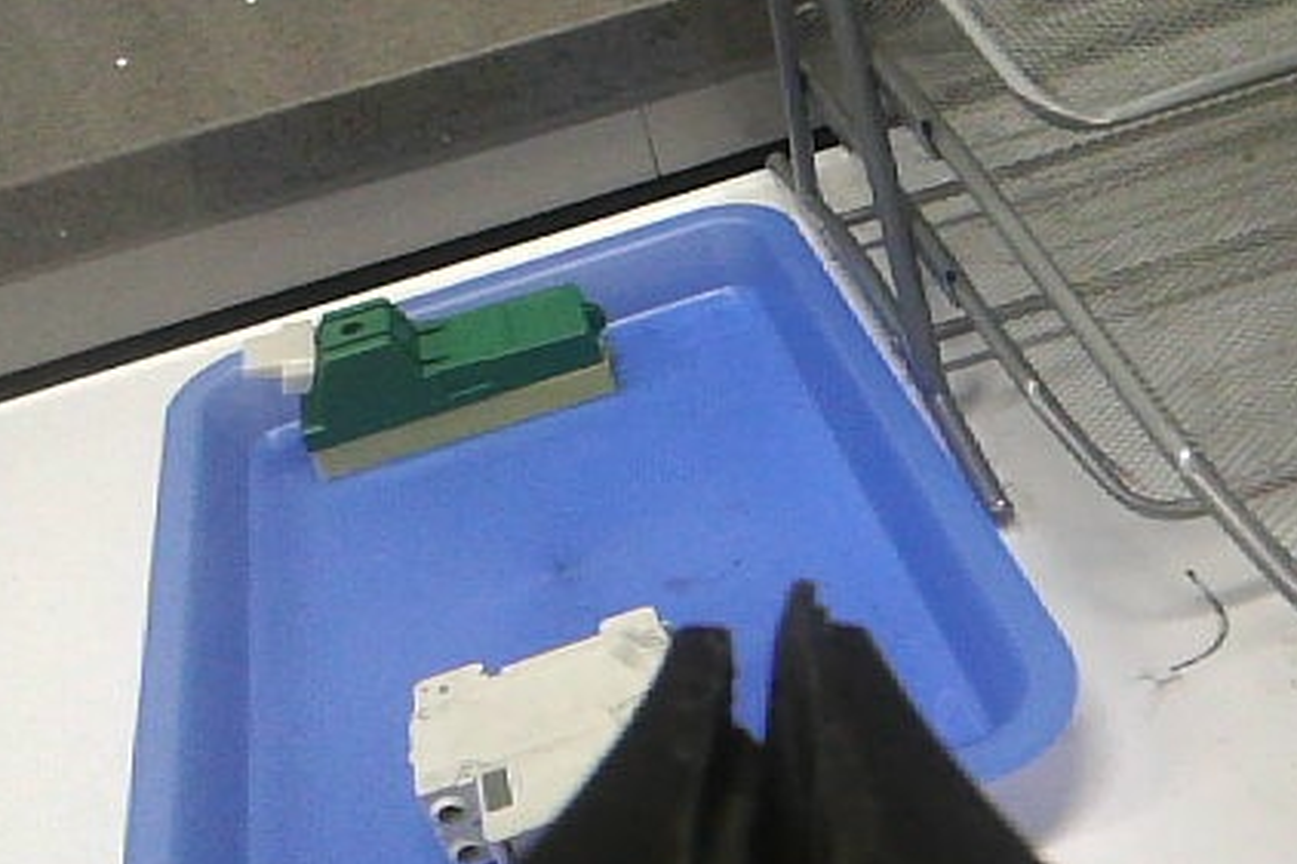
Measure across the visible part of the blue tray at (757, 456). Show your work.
Real size ≈ 25.6 cm
Edge pixels: (135, 744), (936, 446)
Size in the image = √((936 − 135)² + (744 − 446)²) = 855 px
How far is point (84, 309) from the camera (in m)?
0.669
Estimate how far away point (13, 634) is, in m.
0.542
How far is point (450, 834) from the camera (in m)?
0.407
